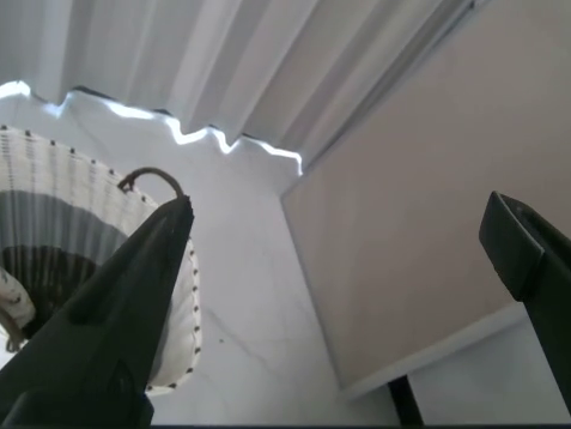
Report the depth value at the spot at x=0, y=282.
Around 0.592 meters
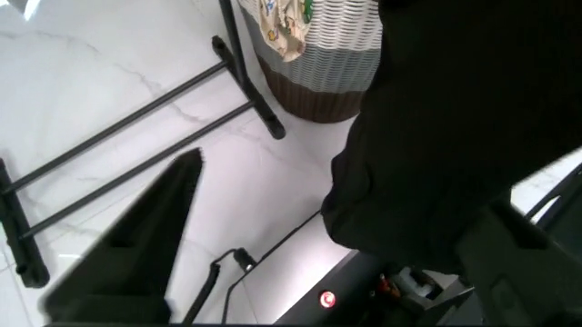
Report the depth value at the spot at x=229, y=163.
Around 0.841 meters
